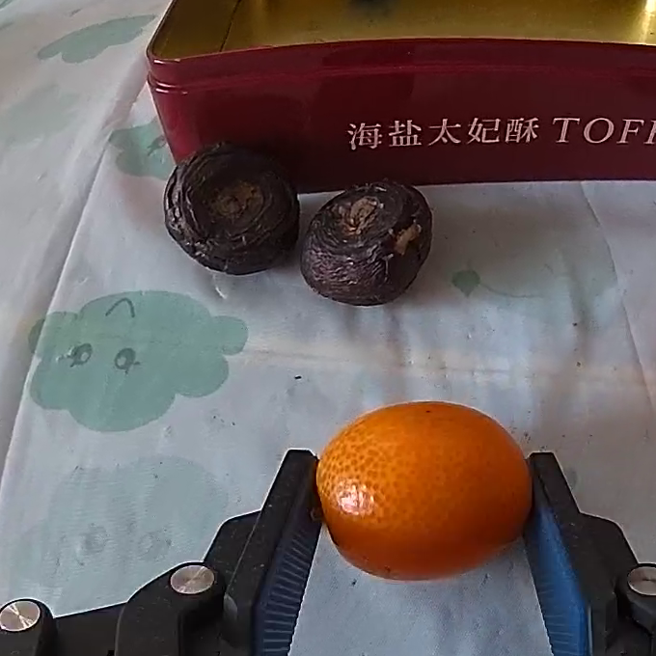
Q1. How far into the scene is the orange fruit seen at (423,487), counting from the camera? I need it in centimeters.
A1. 9.6

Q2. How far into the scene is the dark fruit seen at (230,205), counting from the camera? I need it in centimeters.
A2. 15.1

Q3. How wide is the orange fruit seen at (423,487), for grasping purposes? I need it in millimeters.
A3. 38

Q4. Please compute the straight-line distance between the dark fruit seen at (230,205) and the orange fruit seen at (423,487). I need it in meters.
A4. 0.094

